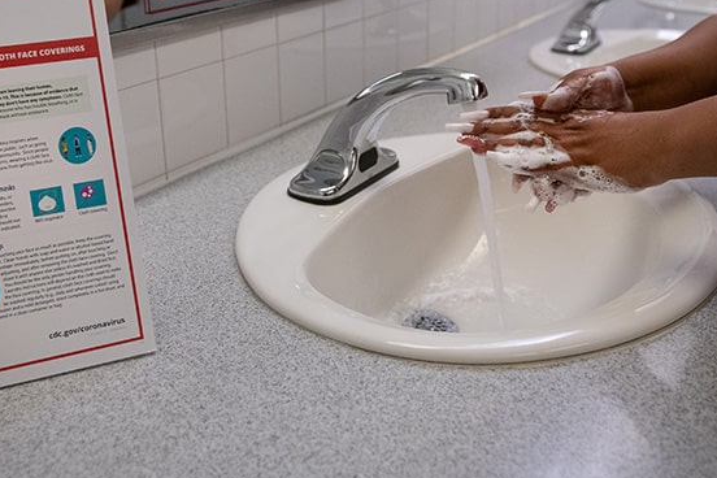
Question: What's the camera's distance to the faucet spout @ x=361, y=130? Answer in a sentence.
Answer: The distance from the camera to the faucet spout @ x=361, y=130 is 95.4 cm.

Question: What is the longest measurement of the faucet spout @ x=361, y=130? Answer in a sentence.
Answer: Tip to tip, the faucet spout @ x=361, y=130 measures about 18.1 cm.

